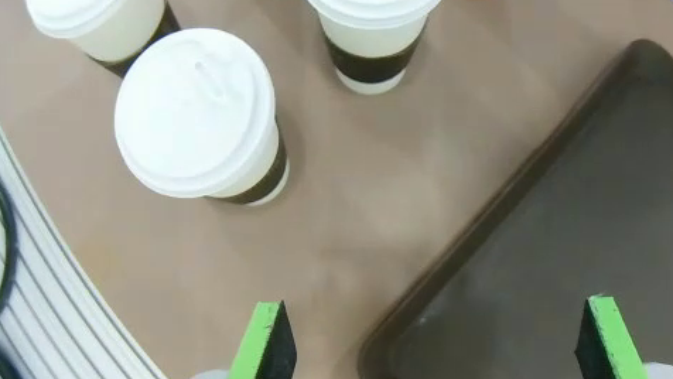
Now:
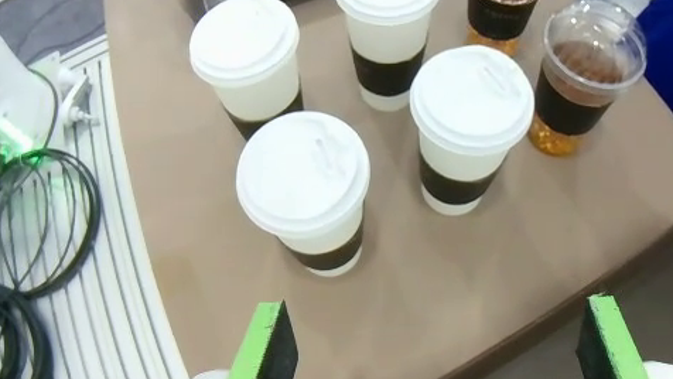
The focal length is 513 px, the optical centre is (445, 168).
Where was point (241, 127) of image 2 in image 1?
[114, 69]
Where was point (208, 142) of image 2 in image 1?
[88, 95]
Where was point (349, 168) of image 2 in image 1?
[245, 88]
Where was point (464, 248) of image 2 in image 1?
[402, 125]
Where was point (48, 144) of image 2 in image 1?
out of view
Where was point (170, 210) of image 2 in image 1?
[72, 187]
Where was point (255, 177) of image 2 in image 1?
[137, 137]
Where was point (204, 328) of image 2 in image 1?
[151, 306]
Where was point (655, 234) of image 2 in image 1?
[606, 61]
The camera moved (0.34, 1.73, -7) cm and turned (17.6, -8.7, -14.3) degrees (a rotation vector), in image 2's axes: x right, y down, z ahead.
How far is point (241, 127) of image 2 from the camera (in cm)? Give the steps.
Same point in image 1: (114, 69)
Lens distortion: too large to triangulate
Estimated depth ≈ 43.9 cm
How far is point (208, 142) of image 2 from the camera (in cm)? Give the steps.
Same point in image 1: (88, 95)
Lens distortion: too large to triangulate
Estimated depth ≈ 50.6 cm
